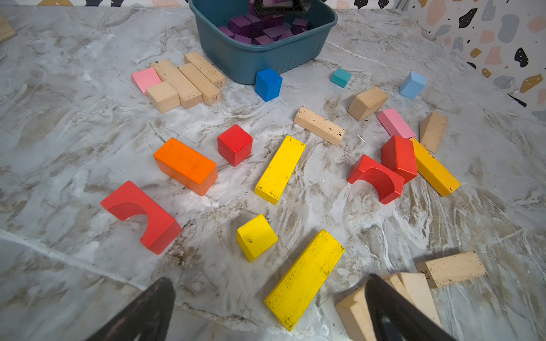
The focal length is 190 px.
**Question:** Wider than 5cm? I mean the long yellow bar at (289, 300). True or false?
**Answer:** false

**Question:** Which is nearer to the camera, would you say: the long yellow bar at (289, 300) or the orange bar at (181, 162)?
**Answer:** the long yellow bar

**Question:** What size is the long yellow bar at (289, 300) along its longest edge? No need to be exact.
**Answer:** 9cm

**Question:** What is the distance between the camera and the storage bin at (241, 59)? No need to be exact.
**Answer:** 26cm

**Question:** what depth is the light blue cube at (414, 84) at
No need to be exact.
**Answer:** 36cm

